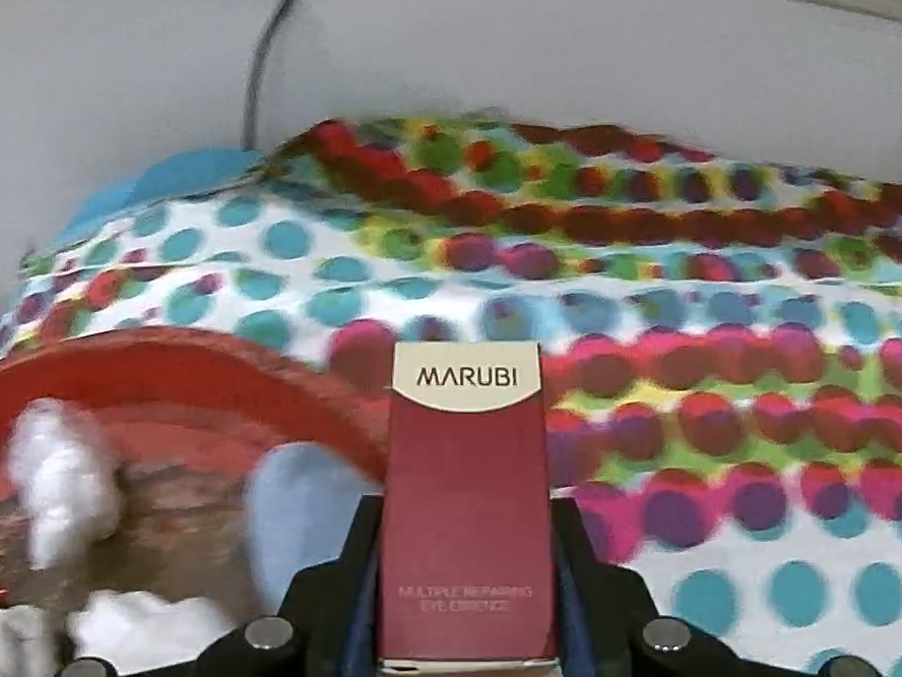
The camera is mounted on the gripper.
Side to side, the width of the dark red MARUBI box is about 0.027m.
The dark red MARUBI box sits 0.100m from the camera.
